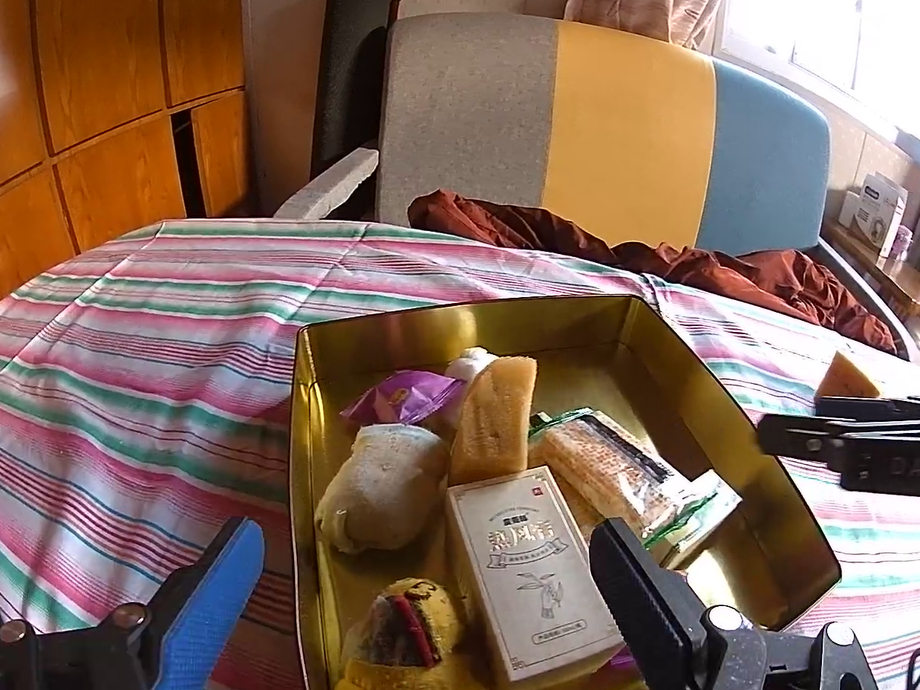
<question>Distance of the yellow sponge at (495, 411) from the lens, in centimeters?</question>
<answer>21.5 cm, roughly.</answer>
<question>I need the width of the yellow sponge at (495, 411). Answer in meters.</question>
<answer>0.033 m</answer>
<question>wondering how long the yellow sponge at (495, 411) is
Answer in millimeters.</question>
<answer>About 60 mm, I think.</answer>
